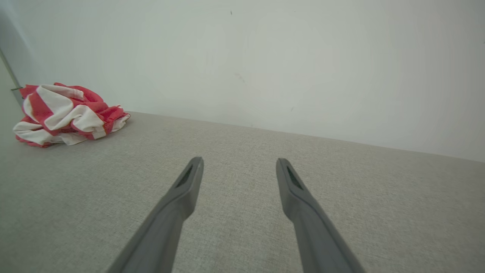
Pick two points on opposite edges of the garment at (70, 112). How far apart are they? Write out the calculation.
Physical size ≈ 10.5 cm
Endpoints: (69, 86), (73, 144)
Size in pixels = √((73 − 69)² + (144 − 86)²) = 58 px
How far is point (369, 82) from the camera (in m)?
0.435
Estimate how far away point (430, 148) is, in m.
0.452
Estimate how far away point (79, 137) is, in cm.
33.7
